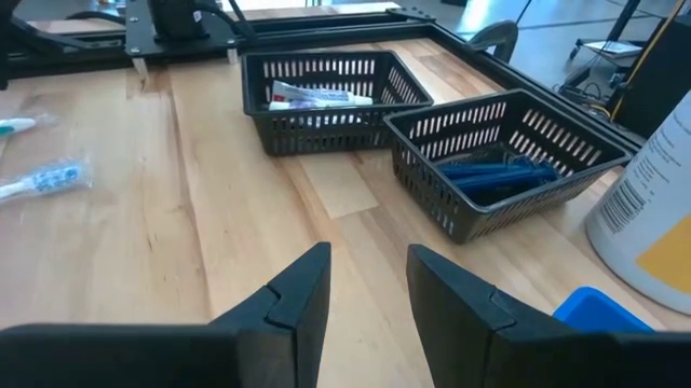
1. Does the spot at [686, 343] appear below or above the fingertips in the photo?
below
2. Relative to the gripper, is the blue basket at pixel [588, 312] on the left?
nope
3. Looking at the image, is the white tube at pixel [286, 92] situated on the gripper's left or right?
left
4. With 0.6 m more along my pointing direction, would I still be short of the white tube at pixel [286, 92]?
nope
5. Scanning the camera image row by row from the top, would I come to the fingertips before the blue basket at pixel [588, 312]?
yep
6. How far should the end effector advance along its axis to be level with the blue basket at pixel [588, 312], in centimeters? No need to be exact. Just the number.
4
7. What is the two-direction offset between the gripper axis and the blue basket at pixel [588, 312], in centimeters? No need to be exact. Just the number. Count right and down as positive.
[11, 5]
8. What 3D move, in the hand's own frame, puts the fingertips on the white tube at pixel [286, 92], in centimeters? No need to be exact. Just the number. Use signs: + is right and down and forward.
[-7, -3, 26]
